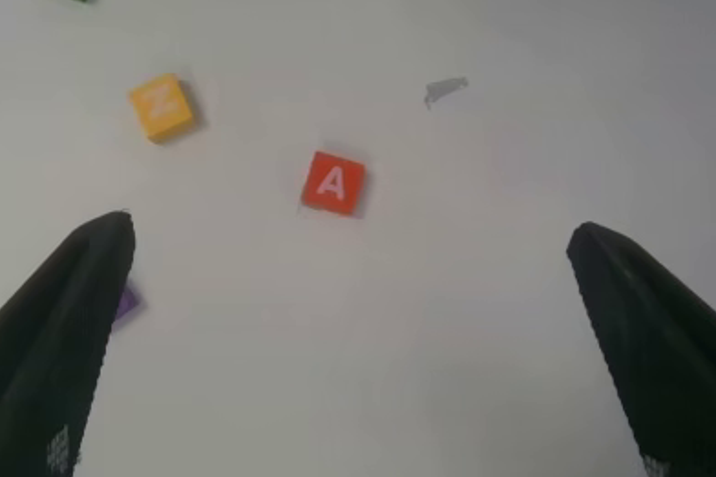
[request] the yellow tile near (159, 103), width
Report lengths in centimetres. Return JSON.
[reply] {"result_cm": 2.8}
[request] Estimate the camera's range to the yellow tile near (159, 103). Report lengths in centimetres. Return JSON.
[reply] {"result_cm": 33.8}
